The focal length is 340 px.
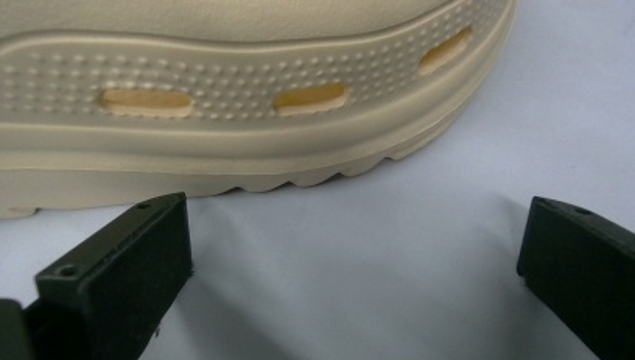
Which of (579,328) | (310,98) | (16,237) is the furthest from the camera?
(16,237)

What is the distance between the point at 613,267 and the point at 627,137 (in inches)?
3.54

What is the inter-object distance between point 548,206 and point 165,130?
3.88 inches

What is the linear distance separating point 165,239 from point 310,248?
0.05 m

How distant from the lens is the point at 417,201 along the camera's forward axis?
120 mm

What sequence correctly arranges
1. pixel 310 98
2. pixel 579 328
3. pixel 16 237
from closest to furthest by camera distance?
1. pixel 579 328
2. pixel 310 98
3. pixel 16 237

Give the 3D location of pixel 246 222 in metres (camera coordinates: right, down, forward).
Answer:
(-0.025, 0.015, 0.120)

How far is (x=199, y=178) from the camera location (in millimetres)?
112

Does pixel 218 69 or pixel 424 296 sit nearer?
pixel 218 69

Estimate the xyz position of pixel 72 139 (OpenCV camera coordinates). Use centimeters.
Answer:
(-6.7, -1.1, 9.2)

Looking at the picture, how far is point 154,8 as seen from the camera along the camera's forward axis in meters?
0.07

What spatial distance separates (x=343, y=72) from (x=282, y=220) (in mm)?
57

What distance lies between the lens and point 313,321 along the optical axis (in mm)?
108

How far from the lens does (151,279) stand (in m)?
0.07

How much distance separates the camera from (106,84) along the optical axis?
0.262ft

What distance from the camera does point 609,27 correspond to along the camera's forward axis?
142mm

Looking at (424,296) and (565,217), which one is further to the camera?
(424,296)

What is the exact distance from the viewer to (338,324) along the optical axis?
0.11 m

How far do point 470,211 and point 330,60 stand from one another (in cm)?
7.4

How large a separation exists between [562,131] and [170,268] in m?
0.14

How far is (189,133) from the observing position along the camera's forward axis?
0.305 feet

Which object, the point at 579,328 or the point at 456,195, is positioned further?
the point at 456,195

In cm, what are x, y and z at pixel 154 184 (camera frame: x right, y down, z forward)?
(-5.3, 0.2, 11.0)
